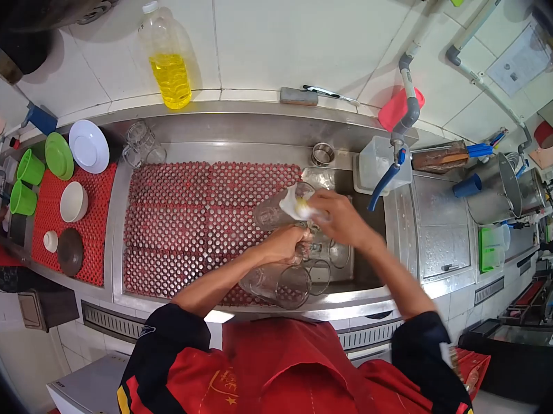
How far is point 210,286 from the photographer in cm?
36.8

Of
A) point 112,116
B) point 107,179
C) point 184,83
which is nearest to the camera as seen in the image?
point 184,83

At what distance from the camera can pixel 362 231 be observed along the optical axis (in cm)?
34.2

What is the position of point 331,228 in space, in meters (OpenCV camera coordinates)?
(0.095, 0.038, 0.364)

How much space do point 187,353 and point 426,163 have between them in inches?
35.45

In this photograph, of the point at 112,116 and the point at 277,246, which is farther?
the point at 112,116

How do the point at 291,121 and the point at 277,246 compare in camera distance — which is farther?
the point at 291,121

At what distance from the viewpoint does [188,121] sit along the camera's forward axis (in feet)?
1.859

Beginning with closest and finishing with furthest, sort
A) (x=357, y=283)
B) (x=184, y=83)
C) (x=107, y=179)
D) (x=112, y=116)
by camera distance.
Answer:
1. (x=184, y=83)
2. (x=112, y=116)
3. (x=107, y=179)
4. (x=357, y=283)

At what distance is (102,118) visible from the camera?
46.8cm

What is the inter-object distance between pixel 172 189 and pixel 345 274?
72.9cm

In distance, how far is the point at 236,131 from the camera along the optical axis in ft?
1.982

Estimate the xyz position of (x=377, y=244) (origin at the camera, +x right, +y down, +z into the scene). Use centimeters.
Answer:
(17.2, 6.4, 33.4)

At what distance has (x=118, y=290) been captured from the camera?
1.643 ft

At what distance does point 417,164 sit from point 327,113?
43.7 centimetres

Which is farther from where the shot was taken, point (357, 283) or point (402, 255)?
point (357, 283)

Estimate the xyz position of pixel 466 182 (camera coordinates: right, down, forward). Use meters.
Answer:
(0.787, -0.100, 0.617)

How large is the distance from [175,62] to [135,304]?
676 millimetres

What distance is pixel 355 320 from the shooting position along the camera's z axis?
4.173 ft

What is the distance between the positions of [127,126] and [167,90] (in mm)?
203

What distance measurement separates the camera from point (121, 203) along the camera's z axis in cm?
56.4

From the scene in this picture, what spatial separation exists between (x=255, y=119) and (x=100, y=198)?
0.605 m

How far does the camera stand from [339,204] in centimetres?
35.6
